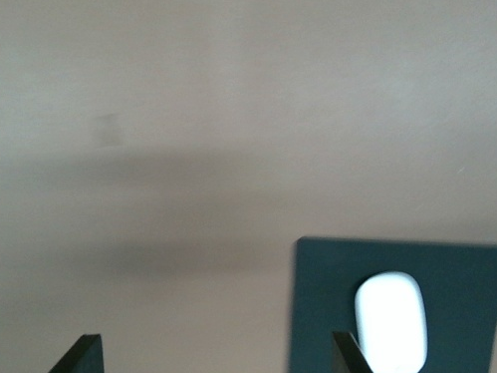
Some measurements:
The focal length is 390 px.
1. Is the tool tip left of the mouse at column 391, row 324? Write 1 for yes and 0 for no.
1
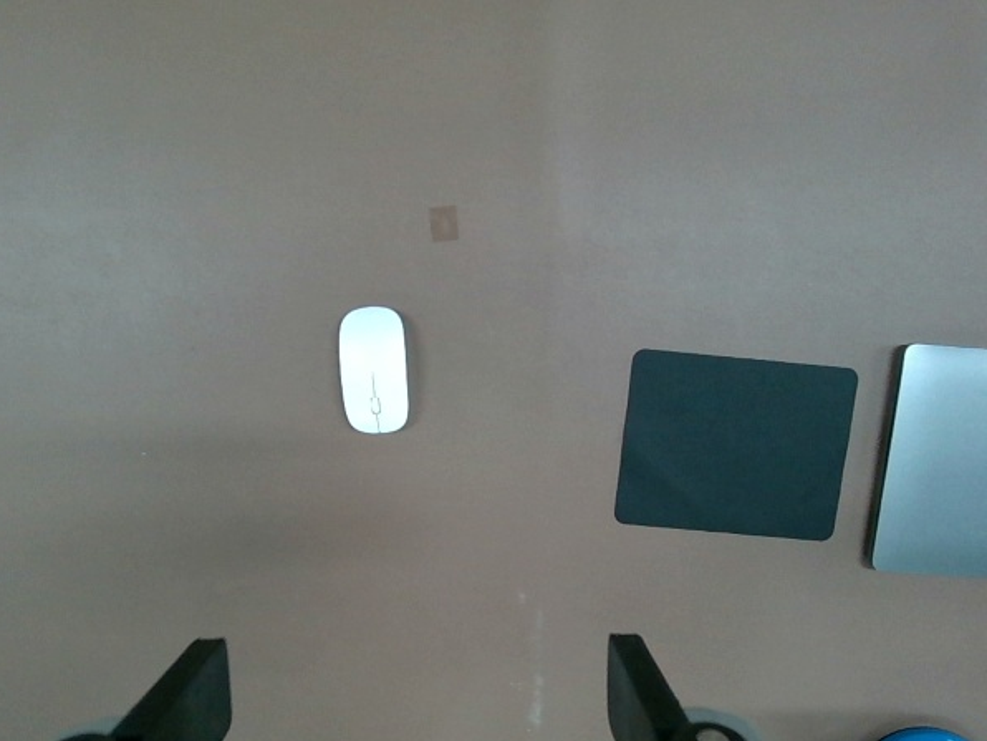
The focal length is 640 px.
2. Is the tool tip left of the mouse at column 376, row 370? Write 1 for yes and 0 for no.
0
